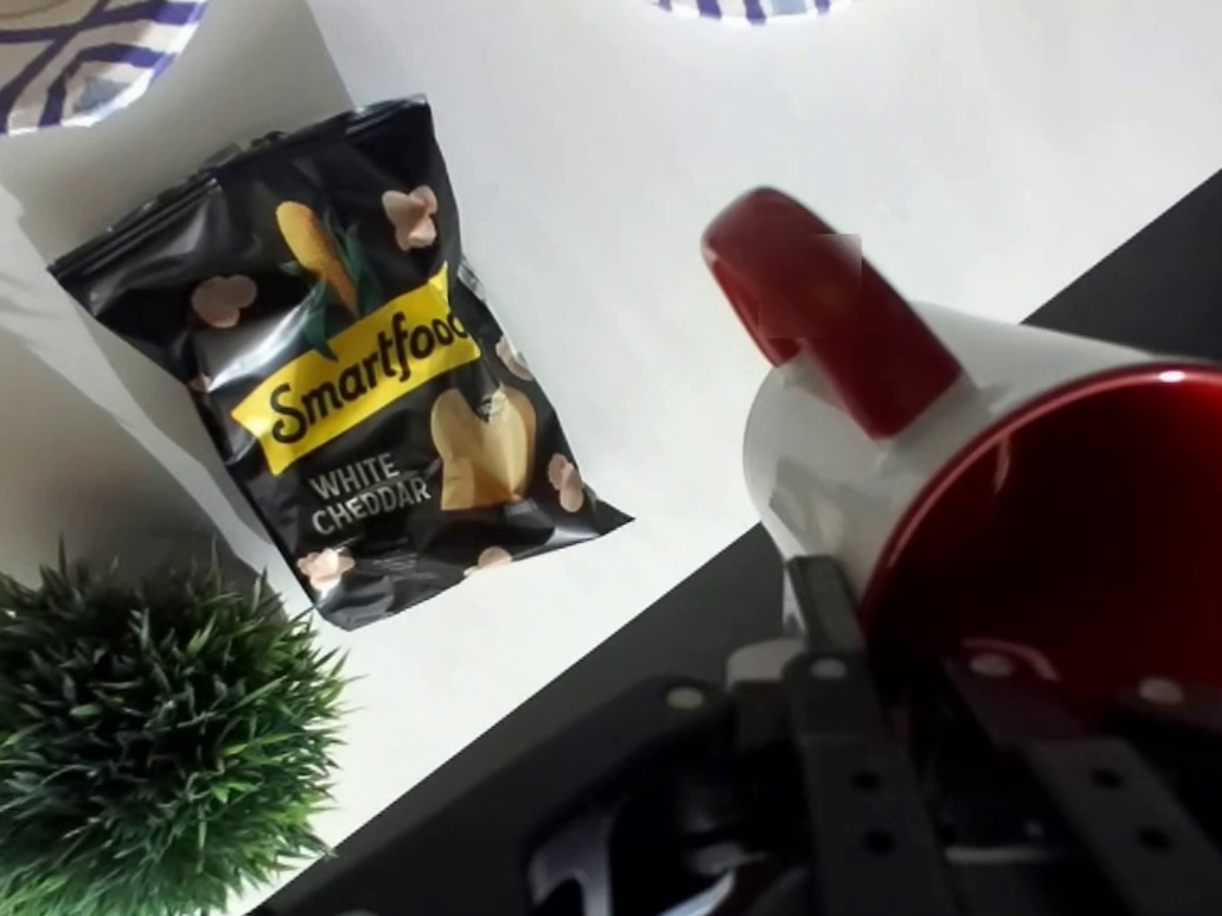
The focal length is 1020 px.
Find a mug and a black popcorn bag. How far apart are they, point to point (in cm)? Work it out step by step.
Mug: pixel (1083, 503), depth ≈ 20.8 cm
Black popcorn bag: pixel (284, 283), depth ≈ 31.7 cm
Difference across the image ≈ 21.5 cm
Depth difference = 31.7 − 20.8 = 10.9 cm
Straight-line distance = √(difference across the image² + depth difference²) = √(21.5² + 10.9²) = 24.1 cm
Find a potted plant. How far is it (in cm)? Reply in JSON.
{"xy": [99, 742], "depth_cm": 28.7}
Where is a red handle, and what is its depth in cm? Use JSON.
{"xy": [810, 297], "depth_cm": 17.4}
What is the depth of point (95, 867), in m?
0.292
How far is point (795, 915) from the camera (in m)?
0.088
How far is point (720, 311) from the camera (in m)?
0.376
